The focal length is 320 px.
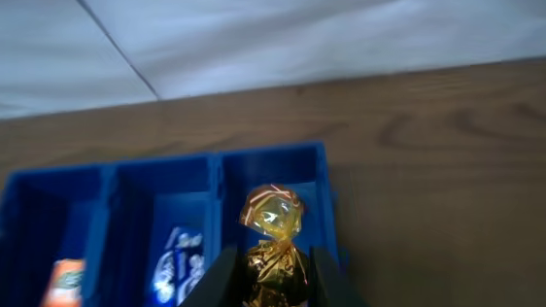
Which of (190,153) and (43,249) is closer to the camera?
(43,249)

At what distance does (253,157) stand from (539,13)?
0.33 meters

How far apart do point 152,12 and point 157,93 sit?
0.14 m

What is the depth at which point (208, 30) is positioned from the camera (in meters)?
0.31

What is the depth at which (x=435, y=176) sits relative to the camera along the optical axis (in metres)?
0.34

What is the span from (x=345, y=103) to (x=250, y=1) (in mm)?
178

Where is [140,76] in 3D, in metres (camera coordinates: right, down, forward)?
(-0.152, -0.088, 0.366)

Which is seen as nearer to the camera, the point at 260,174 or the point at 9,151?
the point at 260,174

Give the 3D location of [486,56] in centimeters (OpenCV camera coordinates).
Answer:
(26.2, -11.9, 37.8)

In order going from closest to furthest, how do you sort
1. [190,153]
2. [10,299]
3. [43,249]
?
[10,299]
[43,249]
[190,153]

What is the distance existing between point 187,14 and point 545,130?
16.03 inches

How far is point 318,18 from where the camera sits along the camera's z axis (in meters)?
0.30

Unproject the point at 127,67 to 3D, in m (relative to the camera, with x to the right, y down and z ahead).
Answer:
(-0.158, -0.094, 0.350)

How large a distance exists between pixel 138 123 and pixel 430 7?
0.36 meters

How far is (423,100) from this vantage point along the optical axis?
38.8cm

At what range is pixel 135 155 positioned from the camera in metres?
0.40

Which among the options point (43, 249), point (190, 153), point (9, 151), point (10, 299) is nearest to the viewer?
point (10, 299)

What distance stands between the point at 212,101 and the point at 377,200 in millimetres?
241

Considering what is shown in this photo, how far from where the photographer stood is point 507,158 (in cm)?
34.3

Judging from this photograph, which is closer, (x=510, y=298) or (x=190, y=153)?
(x=510, y=298)

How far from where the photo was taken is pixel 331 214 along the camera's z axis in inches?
9.93

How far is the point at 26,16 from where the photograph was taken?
0.933 feet

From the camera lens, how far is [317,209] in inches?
13.13
